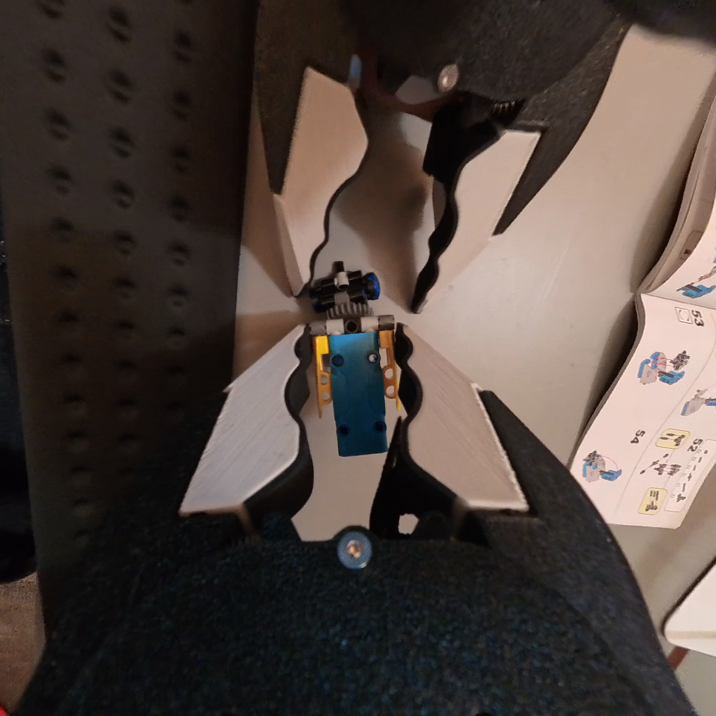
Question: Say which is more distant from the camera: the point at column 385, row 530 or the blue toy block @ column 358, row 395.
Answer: The blue toy block @ column 358, row 395

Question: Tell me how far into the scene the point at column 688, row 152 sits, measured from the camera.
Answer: Approx. 18.5 centimeters

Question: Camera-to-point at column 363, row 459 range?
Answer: Approx. 21.7 centimeters

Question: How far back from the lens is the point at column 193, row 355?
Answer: Approx. 16.7 centimeters

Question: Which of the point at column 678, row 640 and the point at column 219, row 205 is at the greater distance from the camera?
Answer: The point at column 678, row 640

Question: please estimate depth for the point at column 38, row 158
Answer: Approx. 13.1 centimeters

